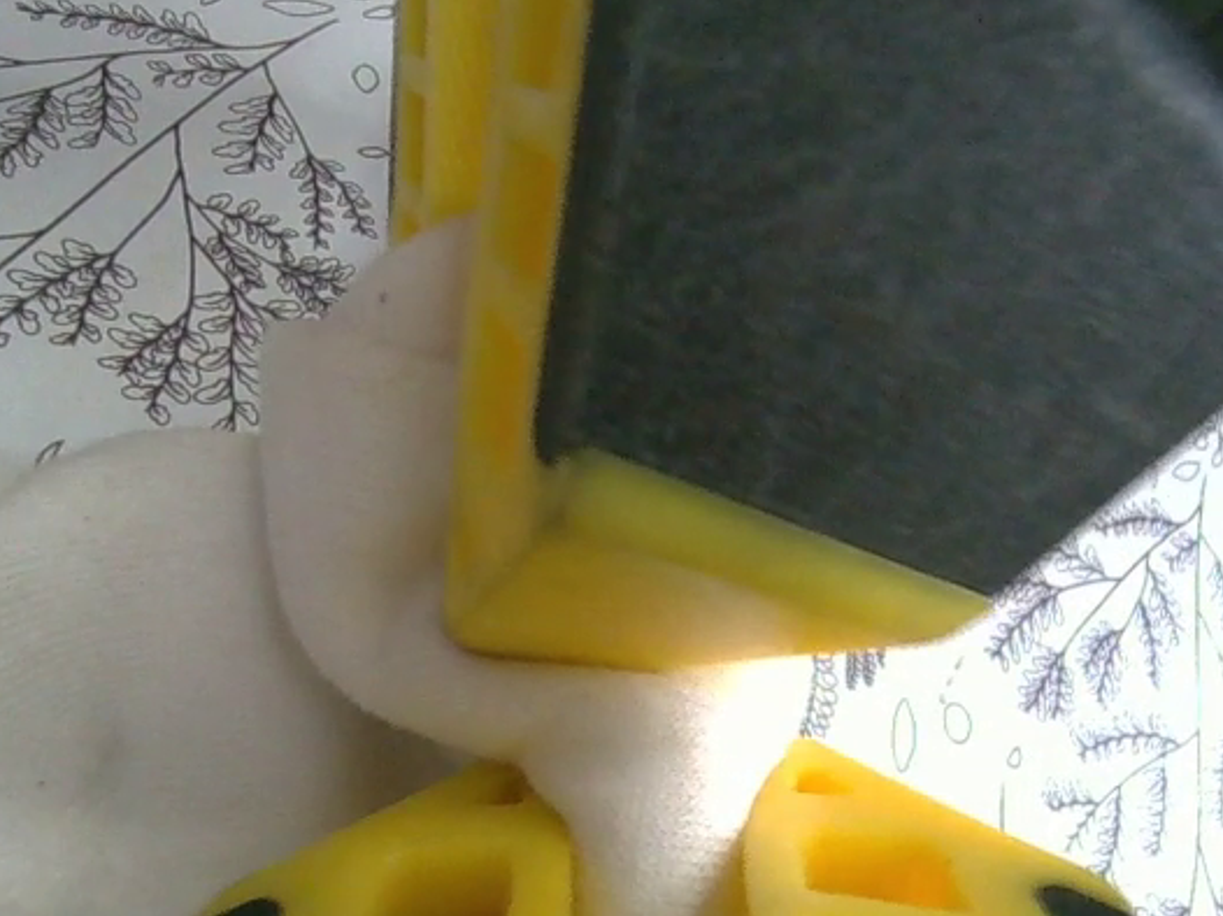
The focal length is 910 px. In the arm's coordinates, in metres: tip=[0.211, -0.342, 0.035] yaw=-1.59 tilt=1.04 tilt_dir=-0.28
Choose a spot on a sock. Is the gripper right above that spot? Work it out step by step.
Sock: pixel (666, 905)
Where the gripper would land: (655, 793)
Gap right in the picture: about -0.010 m
Gap up in the picture: about -0.013 m
Picture right, in the arm's axes = (cos(yaw), sin(yaw)) = (cos(-1.59), sin(-1.59)) = (-0.019, -1.000)
Picture up, in the arm's axes = (-sin(yaw), cos(yaw)) = (1.000, -0.019)
Move = gap right * picture right + gap up * picture up = -0.010 * (-0.019, -1.000) + (-0.013) * (1.000, -0.019) = (-0.013, 0.010) m
Target = tip + move = (0.211, -0.342) + (-0.013, 0.010) = (0.198, -0.332) m
Length of the move = sqrt((-0.013)^2 + 0.010^2) = 0.016 m
Lined up (within 0.02 m)? 0.016 < 0.02, so yes
